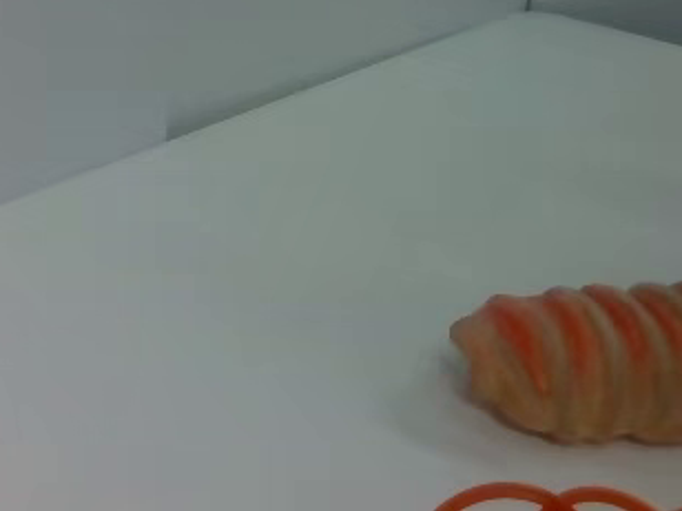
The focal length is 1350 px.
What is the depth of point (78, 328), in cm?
47.6
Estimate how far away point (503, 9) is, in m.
0.896
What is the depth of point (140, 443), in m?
0.416
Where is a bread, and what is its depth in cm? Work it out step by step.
Location: (658, 361)
Endpoints: (654, 285), (662, 444)
Apparent size = √((662 − 654)² + (444 − 285)²) = 159 px
Real size ≈ 5.4 cm
Distance from the camera = focal length × real size / apparent size = 1350 × 5.4 / 159 = 45.8 cm
